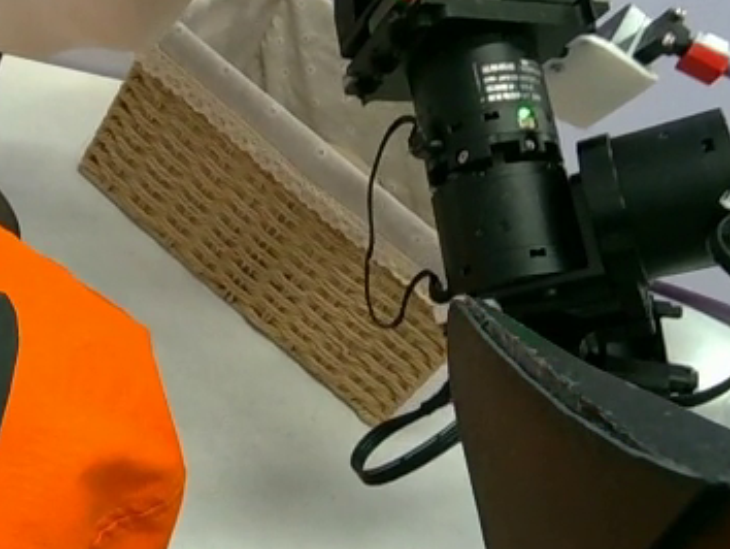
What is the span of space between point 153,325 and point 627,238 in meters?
0.41

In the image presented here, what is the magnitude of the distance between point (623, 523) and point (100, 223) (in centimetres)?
63.6

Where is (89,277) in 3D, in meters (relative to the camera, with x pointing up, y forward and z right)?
(-0.003, 0.621, -0.217)

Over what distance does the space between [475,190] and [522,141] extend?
0.03 meters

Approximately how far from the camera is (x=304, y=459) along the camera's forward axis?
0.64m

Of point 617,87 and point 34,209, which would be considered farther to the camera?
point 34,209

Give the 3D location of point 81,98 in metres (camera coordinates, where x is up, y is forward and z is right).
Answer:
(0.172, 0.757, -0.277)

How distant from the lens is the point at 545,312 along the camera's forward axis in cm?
33.8

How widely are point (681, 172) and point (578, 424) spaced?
9.68 inches

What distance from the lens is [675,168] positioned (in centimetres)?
31.5

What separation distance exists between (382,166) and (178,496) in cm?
59.9

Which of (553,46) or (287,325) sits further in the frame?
(287,325)

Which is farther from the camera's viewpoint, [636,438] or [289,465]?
[289,465]

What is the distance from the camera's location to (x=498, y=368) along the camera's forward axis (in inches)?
4.89

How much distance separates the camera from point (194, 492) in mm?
555

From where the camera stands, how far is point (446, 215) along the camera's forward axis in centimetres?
33.9

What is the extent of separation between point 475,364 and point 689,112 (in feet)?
2.91

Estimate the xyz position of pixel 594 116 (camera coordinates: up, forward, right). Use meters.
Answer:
(0.078, 0.410, 0.112)

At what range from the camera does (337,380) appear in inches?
27.30

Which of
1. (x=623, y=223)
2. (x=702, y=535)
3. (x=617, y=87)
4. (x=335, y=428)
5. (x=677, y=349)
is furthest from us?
(x=335, y=428)

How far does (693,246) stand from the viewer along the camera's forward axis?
318 millimetres

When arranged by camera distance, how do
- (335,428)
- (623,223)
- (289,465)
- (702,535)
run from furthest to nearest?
(335,428) > (289,465) > (623,223) > (702,535)

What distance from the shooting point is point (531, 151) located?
330mm
